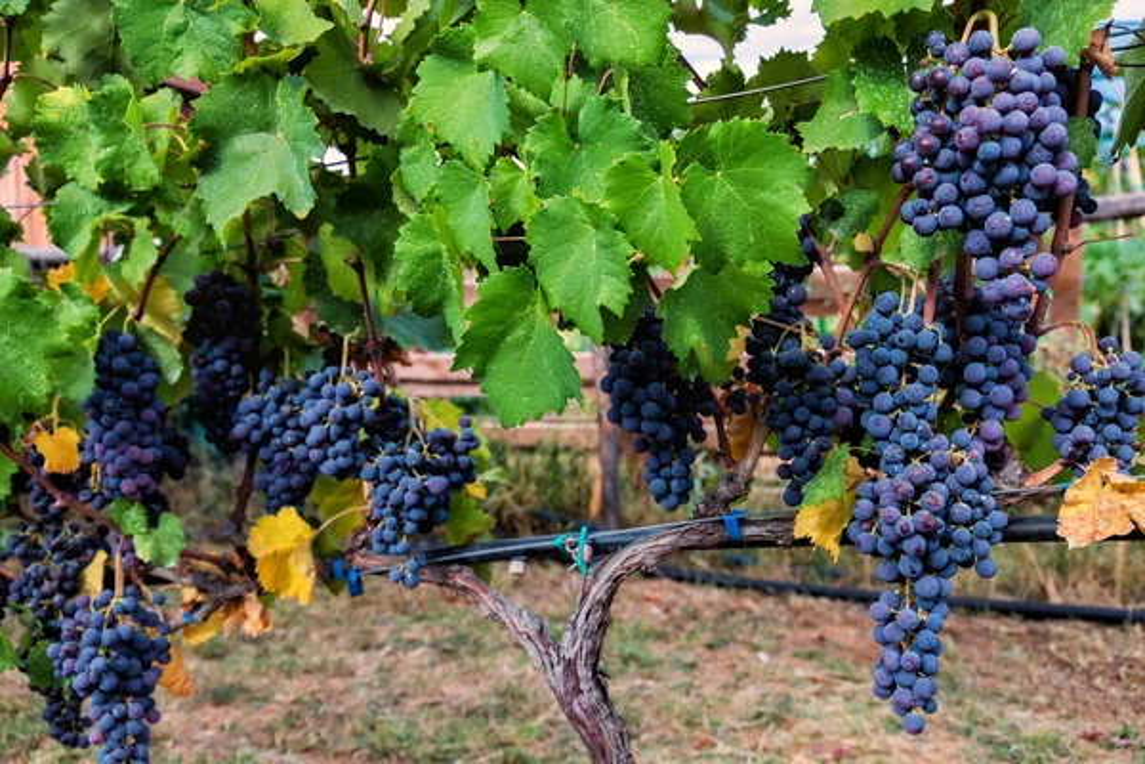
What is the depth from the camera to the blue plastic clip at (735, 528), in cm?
163.3
